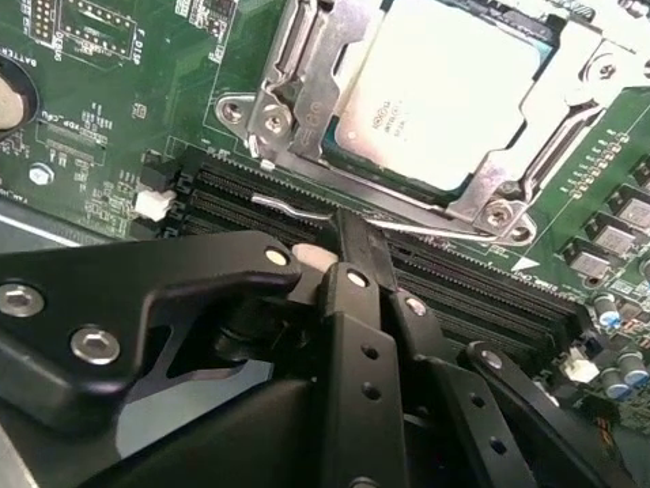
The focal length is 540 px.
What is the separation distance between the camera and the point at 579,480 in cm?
9.3

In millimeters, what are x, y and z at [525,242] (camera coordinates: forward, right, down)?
(169, 63, 0)

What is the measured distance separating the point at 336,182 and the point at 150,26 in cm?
6.7

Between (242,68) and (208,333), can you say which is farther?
(242,68)

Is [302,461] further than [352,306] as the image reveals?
No

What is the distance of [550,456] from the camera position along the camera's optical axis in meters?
0.099

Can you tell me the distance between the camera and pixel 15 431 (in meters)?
0.063

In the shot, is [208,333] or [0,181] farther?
[0,181]

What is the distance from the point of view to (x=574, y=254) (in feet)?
0.547

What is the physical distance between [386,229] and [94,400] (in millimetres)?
120

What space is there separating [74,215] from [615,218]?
17.4cm

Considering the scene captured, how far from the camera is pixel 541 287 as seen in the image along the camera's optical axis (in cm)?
18.1

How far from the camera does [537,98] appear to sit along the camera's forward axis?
0.452 feet

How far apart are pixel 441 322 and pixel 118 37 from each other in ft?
0.446

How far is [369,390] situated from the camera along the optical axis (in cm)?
8.4

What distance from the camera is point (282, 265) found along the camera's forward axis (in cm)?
11.0

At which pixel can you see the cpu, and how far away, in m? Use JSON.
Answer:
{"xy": [446, 90], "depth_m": 0.137}

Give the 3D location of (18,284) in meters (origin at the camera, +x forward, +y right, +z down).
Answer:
(0.072, -0.042, 0.006)

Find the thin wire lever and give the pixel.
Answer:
[290,208]
